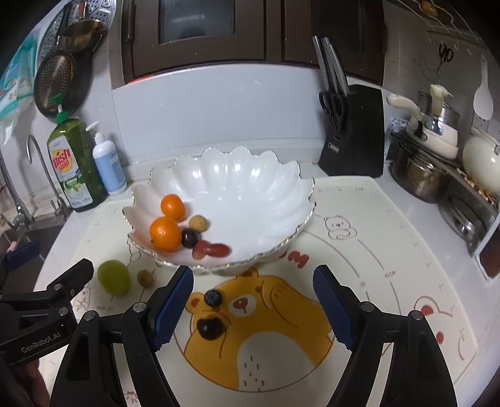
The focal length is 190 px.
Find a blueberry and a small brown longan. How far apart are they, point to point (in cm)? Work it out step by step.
Blueberry: at (213, 297), depth ≈ 20.1 cm
Small brown longan: at (145, 277), depth ≈ 21.0 cm
Difference in the image plane ≈ 9.4 cm
Depth difference = 21.0 - 20.1 = 0.9 cm
Distance = √(difference in the image plane² + depth difference²) = √(9.4² + 0.9²) = 9.4 cm
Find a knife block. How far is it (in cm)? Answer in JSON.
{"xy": [353, 131], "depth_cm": 33.7}
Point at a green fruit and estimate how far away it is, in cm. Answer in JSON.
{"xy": [113, 276], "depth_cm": 18.3}
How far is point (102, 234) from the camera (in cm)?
28.7
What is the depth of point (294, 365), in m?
0.15
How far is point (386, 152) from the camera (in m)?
0.44
